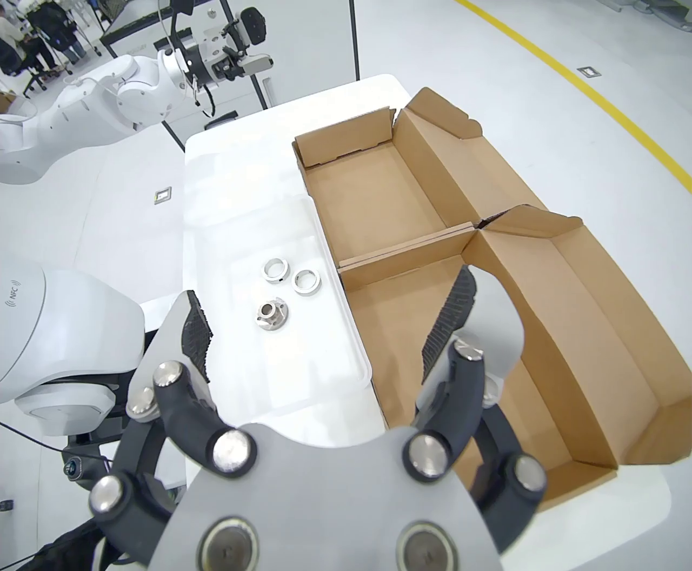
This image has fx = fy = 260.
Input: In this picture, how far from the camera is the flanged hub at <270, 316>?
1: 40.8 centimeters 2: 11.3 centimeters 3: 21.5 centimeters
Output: 1
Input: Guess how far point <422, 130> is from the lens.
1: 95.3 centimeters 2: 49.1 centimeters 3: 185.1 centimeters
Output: 2
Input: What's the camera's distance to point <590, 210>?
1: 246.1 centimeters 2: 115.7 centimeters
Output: 2
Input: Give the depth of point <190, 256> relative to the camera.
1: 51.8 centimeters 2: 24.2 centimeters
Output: 1
